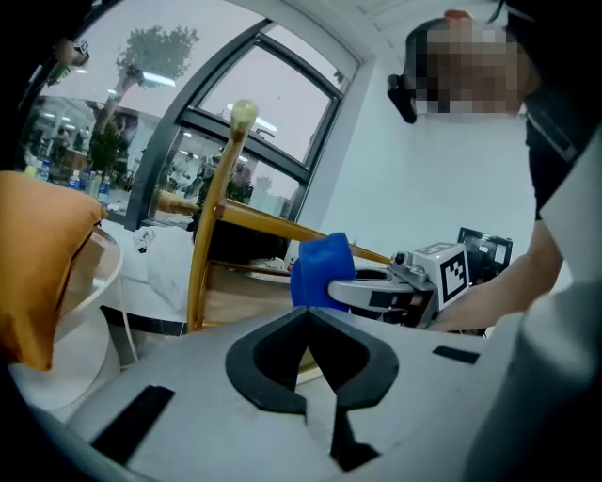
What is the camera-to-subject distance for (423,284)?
12.9 centimetres

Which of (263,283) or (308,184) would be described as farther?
(308,184)

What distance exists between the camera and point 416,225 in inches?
45.13

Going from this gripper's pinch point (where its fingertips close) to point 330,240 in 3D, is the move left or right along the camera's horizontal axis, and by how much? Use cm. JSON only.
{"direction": "right", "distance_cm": 2.7}

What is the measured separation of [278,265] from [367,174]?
0.822 meters

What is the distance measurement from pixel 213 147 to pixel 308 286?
944 millimetres

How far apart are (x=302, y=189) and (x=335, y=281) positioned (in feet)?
2.939

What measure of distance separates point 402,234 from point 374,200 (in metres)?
0.556

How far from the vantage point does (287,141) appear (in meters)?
0.838

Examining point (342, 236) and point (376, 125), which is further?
point (376, 125)

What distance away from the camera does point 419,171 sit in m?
1.188

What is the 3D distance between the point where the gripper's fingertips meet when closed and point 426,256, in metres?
0.157

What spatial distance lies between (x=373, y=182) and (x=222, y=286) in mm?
1090

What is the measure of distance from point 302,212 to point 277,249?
327 mm

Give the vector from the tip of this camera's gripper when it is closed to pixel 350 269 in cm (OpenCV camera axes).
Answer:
(5.1, -1.6, 6.0)

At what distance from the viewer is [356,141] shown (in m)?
0.765

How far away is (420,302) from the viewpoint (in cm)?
12.5

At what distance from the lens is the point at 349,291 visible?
15.1cm

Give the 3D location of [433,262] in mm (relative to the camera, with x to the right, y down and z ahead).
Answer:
(150, 26, 129)

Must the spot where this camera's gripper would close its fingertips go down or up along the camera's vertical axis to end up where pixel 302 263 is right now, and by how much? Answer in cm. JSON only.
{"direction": "up", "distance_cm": 2.6}

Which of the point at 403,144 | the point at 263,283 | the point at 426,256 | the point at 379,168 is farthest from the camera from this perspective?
the point at 403,144

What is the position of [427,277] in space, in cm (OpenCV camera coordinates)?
(15.0, 4.5, 13.6)

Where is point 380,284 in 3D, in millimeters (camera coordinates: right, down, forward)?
(89, 52, 148)

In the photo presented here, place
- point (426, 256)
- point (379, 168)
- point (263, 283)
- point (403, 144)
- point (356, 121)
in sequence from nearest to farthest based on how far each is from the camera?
1. point (426, 256)
2. point (263, 283)
3. point (356, 121)
4. point (379, 168)
5. point (403, 144)

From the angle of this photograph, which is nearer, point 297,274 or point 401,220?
point 297,274

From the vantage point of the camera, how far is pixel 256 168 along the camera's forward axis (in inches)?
32.15

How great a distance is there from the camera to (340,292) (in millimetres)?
154
